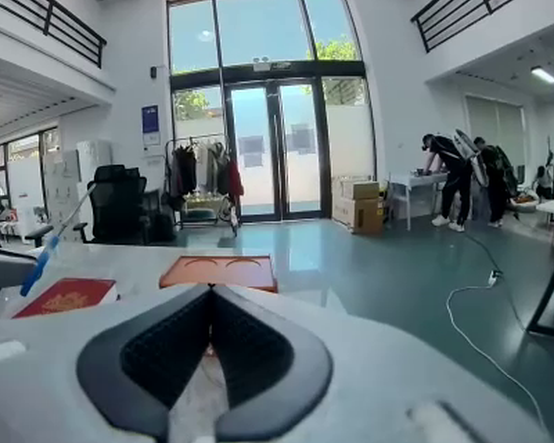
The segment joining the container @ <219, 274> and the surface at <388, 161> has a length of 3.7 m.
The distance from the camera to the container @ <219, 274> is 0.4 m.
The surface at <273, 111> appears at a camera distance of 3.1 m.
From where the picture was taken, the surface at <164, 83> is about 2.5 m away.
